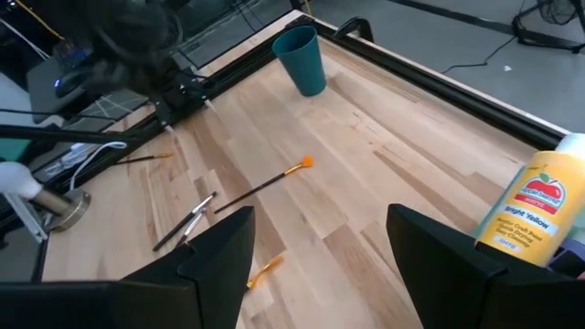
[request] Measured only along the gripper's pointing direction, how far away from the fingertips is the yellow bottle located at (539, 215)? Tell me briefly.
[reply] The yellow bottle located at (539, 215): 104mm.
[request] To point the jaws dead-on at the yellow bottle located at (539, 215), how much should they move horizontally and vertically in the end effector's frame? Answer in a sentence.
[reply] Translate 176mm right and 61mm down.
